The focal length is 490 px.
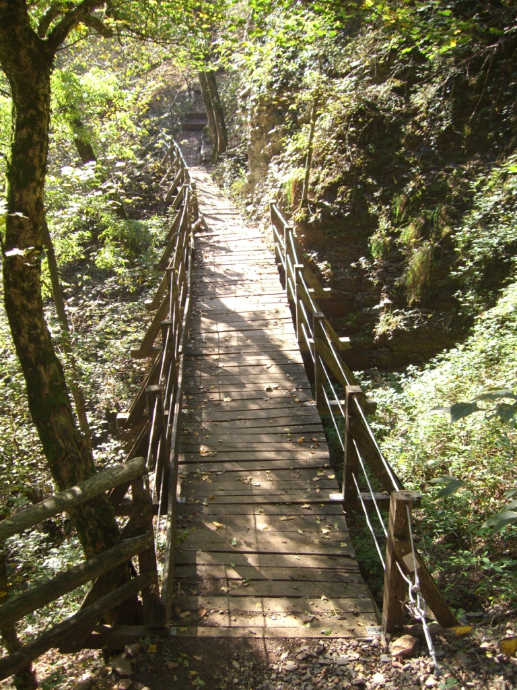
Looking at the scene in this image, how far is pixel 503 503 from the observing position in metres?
4.38

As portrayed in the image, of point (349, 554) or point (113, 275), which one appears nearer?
point (349, 554)

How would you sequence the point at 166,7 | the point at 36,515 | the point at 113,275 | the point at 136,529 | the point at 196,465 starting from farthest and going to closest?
1. the point at 113,275
2. the point at 166,7
3. the point at 196,465
4. the point at 136,529
5. the point at 36,515

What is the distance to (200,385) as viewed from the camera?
22.1ft

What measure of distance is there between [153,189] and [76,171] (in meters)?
11.6

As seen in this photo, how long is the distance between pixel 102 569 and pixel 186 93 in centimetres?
2917

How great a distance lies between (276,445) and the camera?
555cm

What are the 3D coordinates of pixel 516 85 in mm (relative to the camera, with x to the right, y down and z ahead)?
(4560, -4572, 8633)

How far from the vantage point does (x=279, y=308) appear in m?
8.64

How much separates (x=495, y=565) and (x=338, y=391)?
5.03 meters

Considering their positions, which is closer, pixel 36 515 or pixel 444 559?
pixel 36 515

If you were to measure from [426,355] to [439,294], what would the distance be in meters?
1.09

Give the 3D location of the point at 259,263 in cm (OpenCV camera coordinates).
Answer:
(2, -178, 1062)

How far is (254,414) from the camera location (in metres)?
6.05

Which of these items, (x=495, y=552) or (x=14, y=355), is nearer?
(x=495, y=552)

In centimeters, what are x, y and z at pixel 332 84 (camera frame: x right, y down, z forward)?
(166, -588, 1104)

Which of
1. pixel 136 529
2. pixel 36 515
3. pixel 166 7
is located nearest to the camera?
pixel 36 515

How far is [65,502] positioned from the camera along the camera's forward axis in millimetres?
2898

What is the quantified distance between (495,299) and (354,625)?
5.80 m

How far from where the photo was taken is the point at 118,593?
3242 millimetres

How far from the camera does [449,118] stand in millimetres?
9281

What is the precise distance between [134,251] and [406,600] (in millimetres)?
12303

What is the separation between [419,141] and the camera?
958cm
